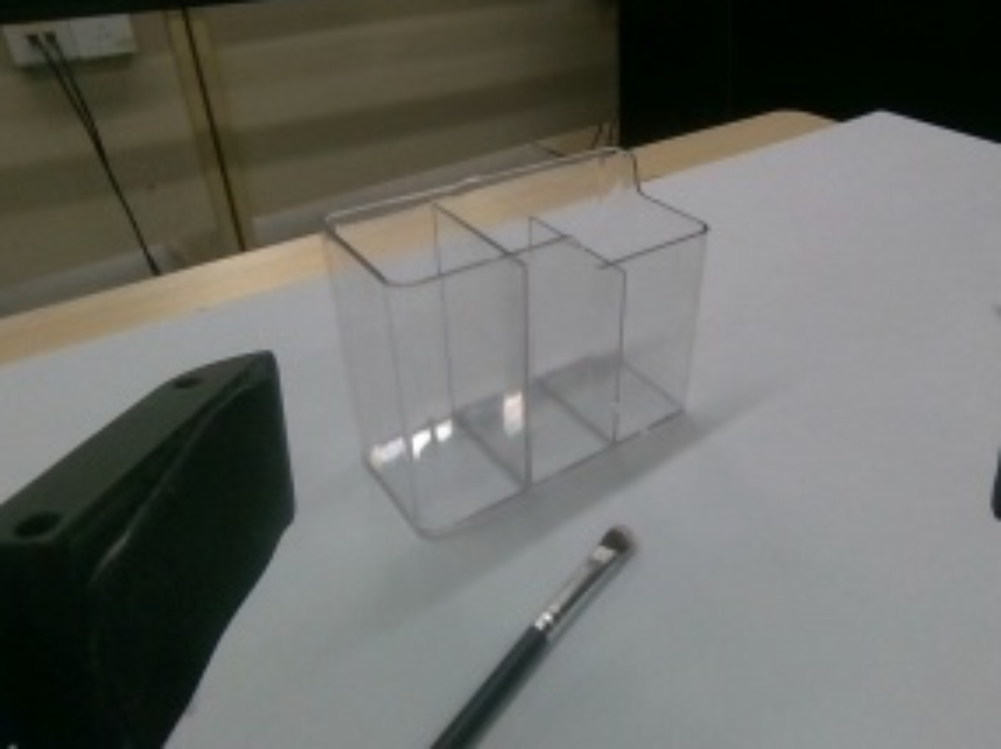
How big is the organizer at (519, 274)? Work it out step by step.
Physical span: about 13.1 cm
Edges: (351, 380), (699, 300)
Span in the image = sqrt((699 - 351)^2 + (380 - 300)^2) = 357 px
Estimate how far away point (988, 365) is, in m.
0.355
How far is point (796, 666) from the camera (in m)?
0.223
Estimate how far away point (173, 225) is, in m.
1.398
